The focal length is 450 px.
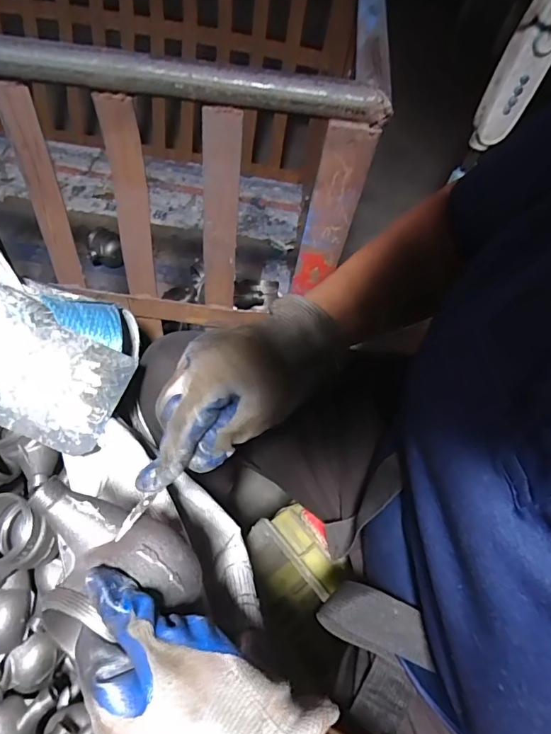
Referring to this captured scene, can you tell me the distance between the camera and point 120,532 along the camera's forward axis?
0.898ft

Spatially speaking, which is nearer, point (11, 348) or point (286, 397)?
point (286, 397)

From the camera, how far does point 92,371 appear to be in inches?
17.58

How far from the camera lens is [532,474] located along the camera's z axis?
0.206 meters

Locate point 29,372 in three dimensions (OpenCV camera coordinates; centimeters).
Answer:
(-24.3, 0.5, 42.5)

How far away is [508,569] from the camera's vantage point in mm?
195

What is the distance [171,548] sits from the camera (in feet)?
0.907

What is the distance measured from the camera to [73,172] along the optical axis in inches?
54.08

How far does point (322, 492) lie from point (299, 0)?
132.9cm

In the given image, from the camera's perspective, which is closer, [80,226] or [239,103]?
[239,103]

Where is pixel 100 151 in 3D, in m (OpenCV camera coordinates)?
(-0.570, -0.693, 1.439)

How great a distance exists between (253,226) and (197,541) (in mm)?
1058

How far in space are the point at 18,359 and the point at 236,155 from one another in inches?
11.77

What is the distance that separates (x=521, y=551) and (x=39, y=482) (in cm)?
47.6

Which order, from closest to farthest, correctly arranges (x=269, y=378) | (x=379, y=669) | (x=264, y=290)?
1. (x=269, y=378)
2. (x=379, y=669)
3. (x=264, y=290)

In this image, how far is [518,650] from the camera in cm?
18.4

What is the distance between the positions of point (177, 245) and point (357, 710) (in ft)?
3.768

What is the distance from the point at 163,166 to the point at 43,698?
4.612ft

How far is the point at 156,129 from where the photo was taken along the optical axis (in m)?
1.433

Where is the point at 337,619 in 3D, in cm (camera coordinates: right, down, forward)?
(3.9, 16.5, 29.6)

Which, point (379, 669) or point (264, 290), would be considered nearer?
point (379, 669)

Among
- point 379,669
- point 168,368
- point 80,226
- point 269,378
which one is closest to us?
point 269,378

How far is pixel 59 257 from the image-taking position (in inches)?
23.29
